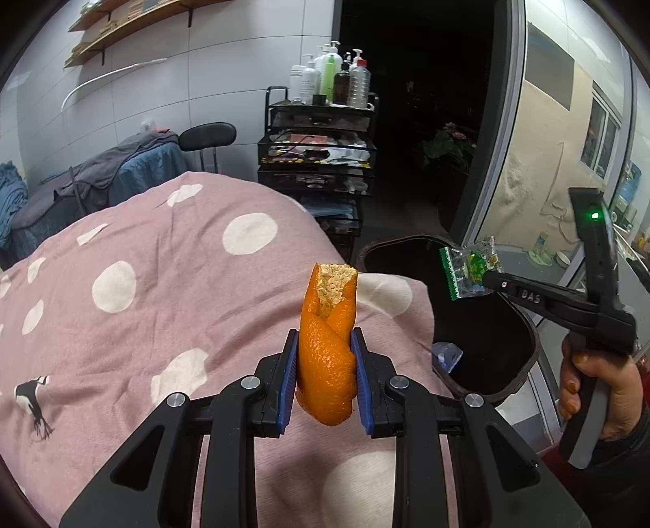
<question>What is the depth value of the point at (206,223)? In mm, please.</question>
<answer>291 mm.</answer>
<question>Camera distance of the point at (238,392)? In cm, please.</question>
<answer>7.0 cm.</answer>
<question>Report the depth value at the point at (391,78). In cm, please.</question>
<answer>231.0 cm.</answer>
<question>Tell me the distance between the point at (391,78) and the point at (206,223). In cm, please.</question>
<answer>321.8 cm.</answer>
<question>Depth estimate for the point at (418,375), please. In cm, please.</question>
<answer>16.9 cm.</answer>
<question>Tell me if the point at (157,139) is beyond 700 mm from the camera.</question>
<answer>Yes.</answer>
